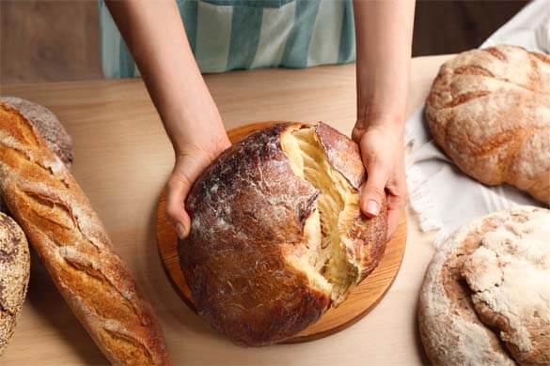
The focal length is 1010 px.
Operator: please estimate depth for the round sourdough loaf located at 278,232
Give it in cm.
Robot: approximately 106.7 centimetres
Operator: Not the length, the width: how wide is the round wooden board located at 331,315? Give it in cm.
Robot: approximately 29.1 centimetres
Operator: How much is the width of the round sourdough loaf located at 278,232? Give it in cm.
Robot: approximately 24.9 centimetres
